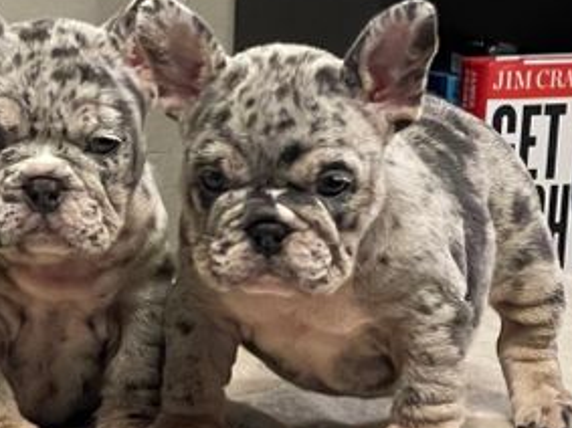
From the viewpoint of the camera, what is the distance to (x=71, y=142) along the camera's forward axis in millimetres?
1926

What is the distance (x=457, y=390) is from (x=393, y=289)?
0.13 meters

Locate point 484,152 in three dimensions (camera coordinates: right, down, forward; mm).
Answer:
(237, -74, 2203)

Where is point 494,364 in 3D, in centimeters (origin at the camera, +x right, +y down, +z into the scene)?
(28, 21, 250)

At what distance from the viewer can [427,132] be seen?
7.08ft

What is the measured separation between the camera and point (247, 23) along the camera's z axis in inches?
122

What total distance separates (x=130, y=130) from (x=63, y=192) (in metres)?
0.13

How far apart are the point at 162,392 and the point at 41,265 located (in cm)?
19

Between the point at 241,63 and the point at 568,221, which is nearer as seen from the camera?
the point at 241,63

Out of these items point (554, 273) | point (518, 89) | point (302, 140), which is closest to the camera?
point (302, 140)

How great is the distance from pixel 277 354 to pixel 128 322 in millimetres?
178

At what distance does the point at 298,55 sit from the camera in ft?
6.23

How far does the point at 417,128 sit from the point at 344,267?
1.26 ft

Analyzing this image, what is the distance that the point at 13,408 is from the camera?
1.97m

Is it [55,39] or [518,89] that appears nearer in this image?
[55,39]

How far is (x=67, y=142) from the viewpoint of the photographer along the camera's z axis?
75.8 inches

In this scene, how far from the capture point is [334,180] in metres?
1.83

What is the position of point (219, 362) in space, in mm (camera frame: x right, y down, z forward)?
(-73, 162, 1993)

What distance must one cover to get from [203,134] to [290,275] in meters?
0.18

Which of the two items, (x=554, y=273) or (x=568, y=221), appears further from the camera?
(x=568, y=221)

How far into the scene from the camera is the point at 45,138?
1.92 meters

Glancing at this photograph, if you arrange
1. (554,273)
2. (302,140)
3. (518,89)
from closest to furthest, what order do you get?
(302,140) < (554,273) < (518,89)

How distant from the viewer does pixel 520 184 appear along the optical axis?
2218 mm
